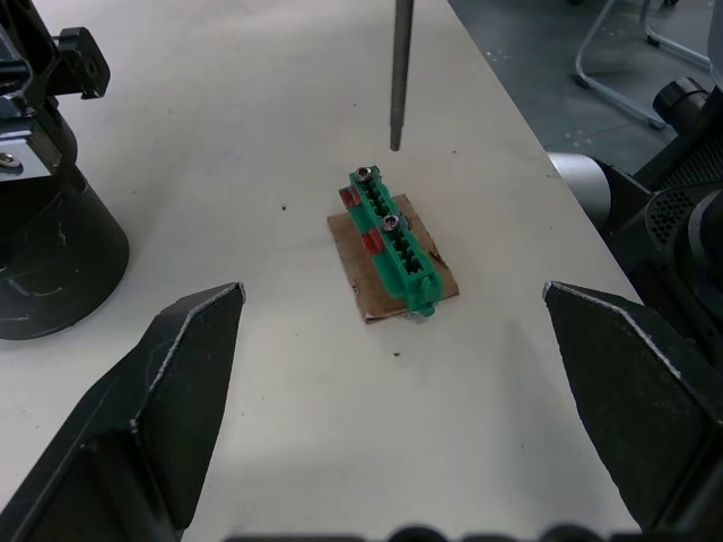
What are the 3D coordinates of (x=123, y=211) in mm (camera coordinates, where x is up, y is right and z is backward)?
(20, -84, -155)

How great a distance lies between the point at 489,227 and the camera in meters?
0.14

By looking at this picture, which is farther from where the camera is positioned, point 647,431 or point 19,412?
point 19,412

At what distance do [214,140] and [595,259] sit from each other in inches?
5.75

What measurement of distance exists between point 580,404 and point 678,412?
2.9cm

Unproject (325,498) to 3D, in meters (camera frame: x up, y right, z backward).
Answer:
(-0.052, -0.008, -0.100)

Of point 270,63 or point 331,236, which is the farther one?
point 270,63

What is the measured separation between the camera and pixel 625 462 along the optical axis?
72mm

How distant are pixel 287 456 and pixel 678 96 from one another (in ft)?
1.62

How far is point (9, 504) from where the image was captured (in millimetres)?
49

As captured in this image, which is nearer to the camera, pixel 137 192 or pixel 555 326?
pixel 555 326

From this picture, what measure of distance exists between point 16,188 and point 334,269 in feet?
0.26

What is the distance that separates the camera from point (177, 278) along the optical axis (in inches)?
5.49

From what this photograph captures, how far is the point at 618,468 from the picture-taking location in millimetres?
74

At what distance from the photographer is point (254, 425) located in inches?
4.37

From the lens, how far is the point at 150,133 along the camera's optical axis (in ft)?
0.59

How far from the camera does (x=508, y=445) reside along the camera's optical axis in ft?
0.34
